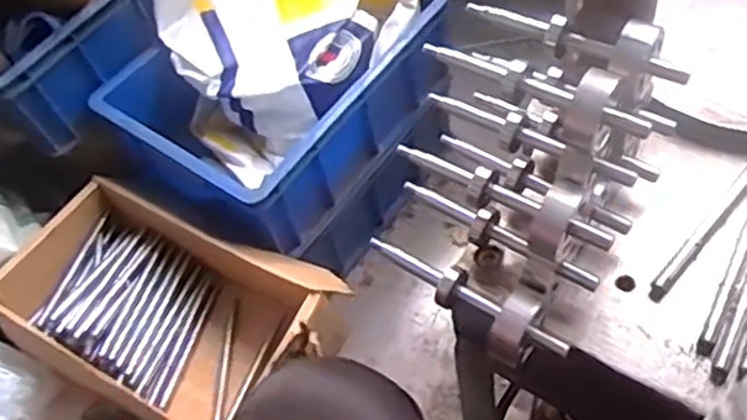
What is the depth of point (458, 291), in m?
0.529
